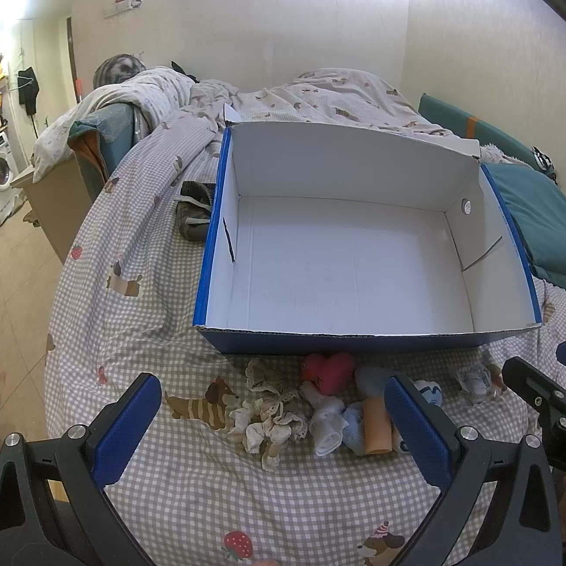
the red plush overall length - 49mm
the red plush depth from viewpoint - 238mm
